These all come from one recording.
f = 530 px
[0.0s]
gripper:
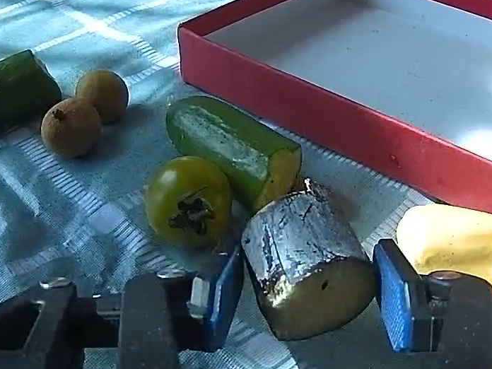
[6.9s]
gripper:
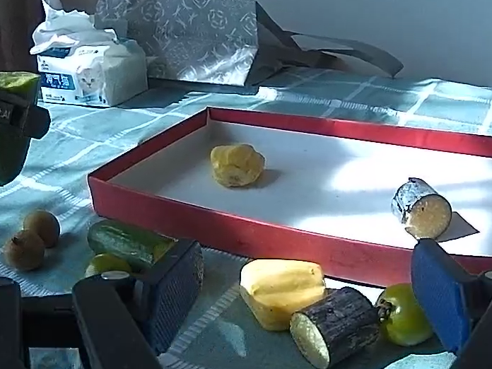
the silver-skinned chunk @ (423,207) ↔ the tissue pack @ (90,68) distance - 475 millimeters
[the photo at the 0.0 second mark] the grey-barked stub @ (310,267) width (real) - 28 millimeters
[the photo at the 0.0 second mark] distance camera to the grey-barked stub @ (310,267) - 117 millimeters
